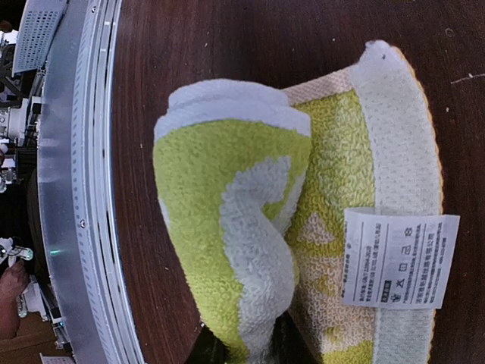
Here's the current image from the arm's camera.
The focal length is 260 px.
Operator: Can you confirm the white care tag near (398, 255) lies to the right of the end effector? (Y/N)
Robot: Y
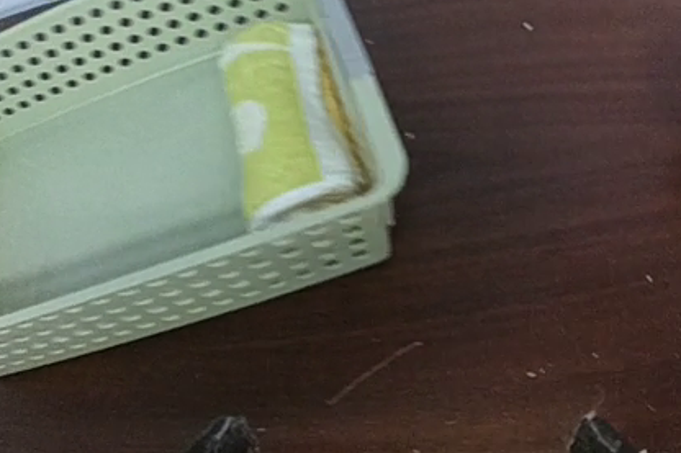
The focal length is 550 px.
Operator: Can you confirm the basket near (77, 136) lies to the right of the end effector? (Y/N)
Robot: N
